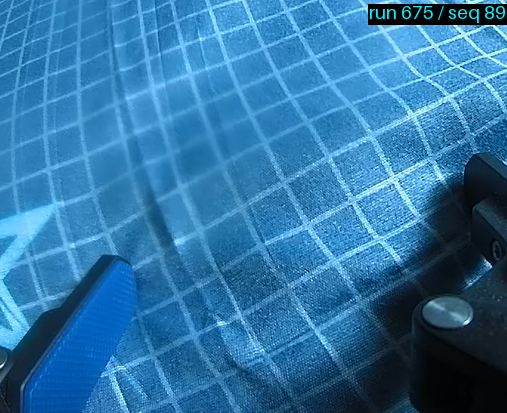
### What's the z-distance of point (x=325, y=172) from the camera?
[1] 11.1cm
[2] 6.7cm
1

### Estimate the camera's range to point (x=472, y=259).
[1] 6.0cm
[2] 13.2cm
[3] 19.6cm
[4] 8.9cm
4

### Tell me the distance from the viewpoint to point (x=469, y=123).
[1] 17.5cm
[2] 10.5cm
2

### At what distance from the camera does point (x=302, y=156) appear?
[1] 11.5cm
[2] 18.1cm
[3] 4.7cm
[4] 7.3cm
1

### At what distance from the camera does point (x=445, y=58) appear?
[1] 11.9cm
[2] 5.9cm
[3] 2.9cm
1

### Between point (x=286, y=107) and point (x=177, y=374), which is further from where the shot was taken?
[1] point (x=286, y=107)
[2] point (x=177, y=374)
1

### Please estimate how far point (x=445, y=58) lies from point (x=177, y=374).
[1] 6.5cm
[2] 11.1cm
2

